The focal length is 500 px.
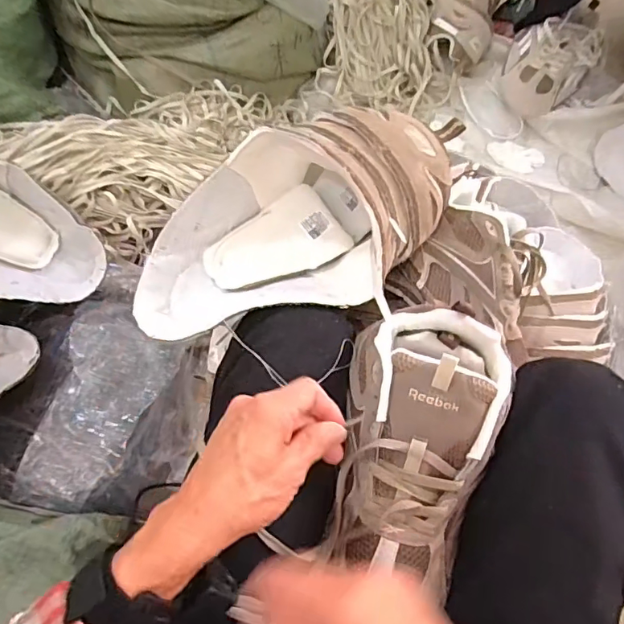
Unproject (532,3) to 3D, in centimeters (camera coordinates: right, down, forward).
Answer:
(44.0, -61.4, 100.2)

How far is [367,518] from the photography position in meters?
0.364

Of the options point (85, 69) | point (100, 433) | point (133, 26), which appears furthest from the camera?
point (85, 69)

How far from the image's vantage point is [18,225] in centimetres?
67.1

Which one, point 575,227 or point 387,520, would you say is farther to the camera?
point 575,227

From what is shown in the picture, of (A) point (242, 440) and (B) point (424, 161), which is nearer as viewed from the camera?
(A) point (242, 440)

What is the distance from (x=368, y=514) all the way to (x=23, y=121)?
0.825 meters

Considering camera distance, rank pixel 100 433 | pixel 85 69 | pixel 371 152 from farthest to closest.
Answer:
pixel 85 69 → pixel 100 433 → pixel 371 152

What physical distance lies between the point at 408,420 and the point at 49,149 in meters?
0.714

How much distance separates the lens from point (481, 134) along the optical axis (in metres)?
0.949

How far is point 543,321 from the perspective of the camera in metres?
0.552

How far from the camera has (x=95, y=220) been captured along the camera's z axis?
75.4cm

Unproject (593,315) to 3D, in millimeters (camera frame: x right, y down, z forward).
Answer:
(312, 4, 558)

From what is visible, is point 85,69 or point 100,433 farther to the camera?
point 85,69

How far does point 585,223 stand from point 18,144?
0.927 meters

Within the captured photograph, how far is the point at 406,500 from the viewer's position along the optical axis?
34.7cm

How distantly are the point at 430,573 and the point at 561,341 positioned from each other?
30.3cm

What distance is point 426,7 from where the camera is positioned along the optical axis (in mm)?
914

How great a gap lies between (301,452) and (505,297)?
10.71 inches

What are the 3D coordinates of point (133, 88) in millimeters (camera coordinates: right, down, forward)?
(-322, -404, 907)

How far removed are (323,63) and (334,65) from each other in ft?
0.074

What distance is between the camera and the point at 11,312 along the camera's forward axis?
26.96 inches

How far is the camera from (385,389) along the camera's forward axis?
349mm
